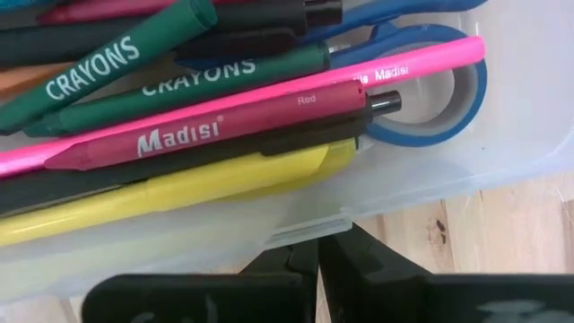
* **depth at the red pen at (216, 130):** 0.081m.
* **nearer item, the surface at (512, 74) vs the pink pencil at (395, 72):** The pink pencil at (395, 72).
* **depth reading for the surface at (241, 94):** 0.082m.
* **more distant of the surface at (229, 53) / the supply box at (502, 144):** The supply box at (502, 144).
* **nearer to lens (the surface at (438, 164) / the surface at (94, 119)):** The surface at (94, 119).
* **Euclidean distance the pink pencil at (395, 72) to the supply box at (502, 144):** 0.064m.
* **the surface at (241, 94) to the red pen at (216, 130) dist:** 0.012m.
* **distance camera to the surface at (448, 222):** 0.110m.
